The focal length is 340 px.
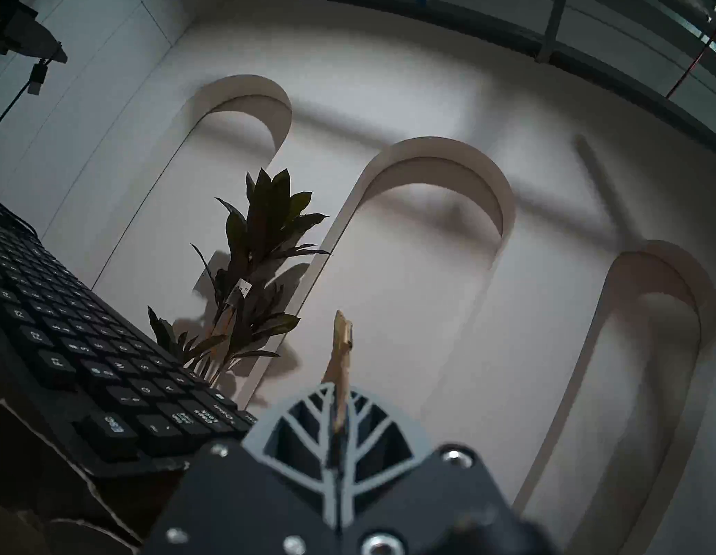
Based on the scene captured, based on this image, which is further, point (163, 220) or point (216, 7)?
point (216, 7)

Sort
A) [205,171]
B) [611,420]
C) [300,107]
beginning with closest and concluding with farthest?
1. [611,420]
2. [300,107]
3. [205,171]

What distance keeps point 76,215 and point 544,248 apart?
2.67 meters

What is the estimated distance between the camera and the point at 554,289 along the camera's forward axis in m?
1.51

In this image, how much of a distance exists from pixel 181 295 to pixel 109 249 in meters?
0.64

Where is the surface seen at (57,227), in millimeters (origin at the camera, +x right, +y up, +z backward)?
(-1926, 338, -1838)

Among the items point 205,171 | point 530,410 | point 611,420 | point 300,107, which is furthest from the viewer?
point 205,171

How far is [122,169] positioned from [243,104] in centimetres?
89.7

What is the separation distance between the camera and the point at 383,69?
6.308 feet

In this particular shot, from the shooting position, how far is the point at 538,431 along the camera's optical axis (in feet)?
4.42

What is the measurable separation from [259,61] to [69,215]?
5.142 feet

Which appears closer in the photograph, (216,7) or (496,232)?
(496,232)

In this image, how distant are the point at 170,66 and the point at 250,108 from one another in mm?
671

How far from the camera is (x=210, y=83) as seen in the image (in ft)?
6.59

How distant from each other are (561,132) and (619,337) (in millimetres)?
1124

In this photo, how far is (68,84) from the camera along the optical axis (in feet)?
5.12

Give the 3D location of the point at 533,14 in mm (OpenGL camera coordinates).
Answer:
(1871, 2772, -3117)

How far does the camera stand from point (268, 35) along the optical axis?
2.08 meters

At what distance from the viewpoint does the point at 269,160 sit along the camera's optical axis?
2.04 m

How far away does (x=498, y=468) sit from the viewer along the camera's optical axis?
1.32 meters

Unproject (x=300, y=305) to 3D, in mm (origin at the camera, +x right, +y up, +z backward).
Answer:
(-302, -144, -1754)

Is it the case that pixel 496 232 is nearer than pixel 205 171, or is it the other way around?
pixel 496 232

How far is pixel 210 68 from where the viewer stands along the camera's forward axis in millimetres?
2042
